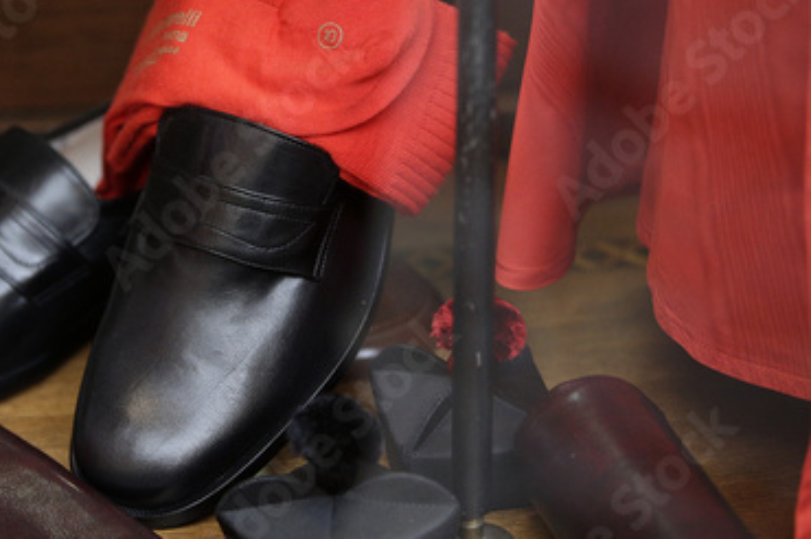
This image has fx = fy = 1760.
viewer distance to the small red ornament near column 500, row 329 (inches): 26
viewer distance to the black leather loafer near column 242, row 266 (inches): 27
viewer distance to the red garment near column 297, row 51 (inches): 27
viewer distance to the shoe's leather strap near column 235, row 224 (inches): 27
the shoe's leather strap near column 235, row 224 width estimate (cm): 3
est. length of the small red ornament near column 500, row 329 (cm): 4
